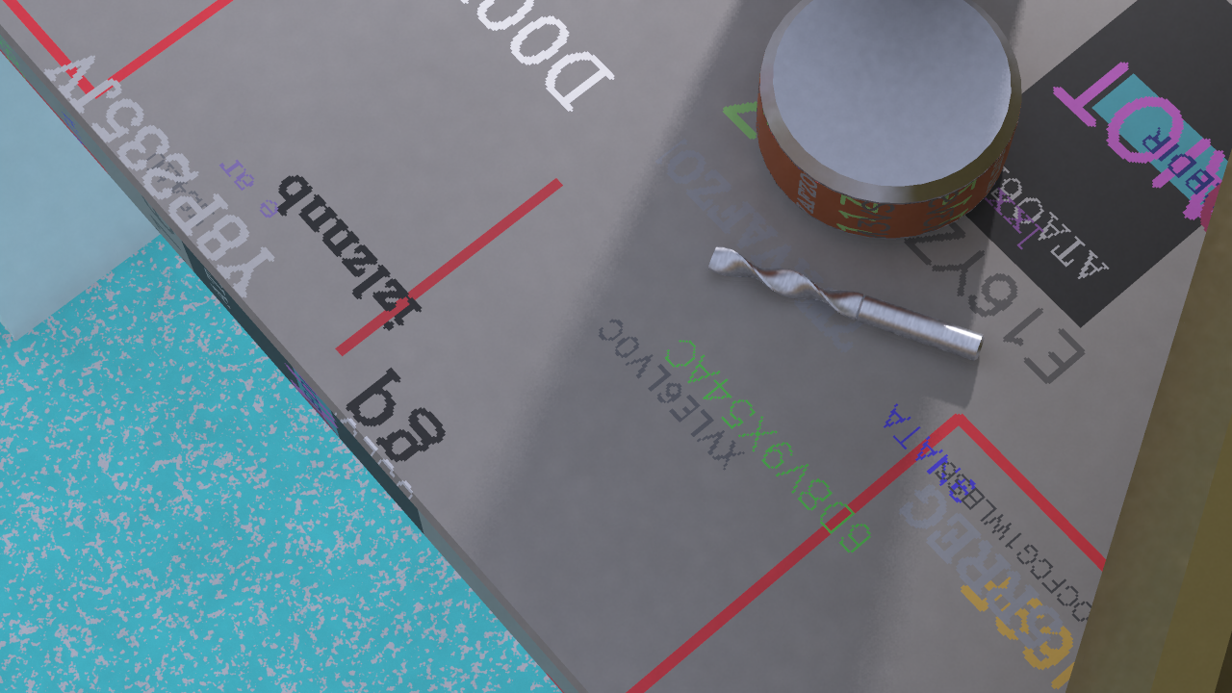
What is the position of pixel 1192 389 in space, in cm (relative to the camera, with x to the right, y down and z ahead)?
(15.7, 1.2, 67.1)

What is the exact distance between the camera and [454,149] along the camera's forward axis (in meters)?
0.83

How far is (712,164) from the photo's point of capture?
2.702 ft

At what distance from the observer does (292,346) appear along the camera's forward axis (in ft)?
2.62

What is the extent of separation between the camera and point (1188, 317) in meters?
0.77

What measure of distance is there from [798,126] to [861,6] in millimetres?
49

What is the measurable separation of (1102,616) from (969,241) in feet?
0.50

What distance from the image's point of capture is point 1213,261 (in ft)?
2.44

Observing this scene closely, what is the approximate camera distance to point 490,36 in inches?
33.20

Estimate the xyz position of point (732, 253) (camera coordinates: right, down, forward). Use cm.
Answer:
(3.8, -3.0, 80.2)

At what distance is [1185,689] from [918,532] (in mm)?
247

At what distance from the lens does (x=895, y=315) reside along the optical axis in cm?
79.2

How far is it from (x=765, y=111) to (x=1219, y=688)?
23.0 centimetres

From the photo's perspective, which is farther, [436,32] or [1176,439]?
[436,32]

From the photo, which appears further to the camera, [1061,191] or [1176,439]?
[1061,191]

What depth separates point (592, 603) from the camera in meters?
0.77

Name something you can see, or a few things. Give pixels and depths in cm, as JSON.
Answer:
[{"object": "can", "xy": [887, 112], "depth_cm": 79.1}]
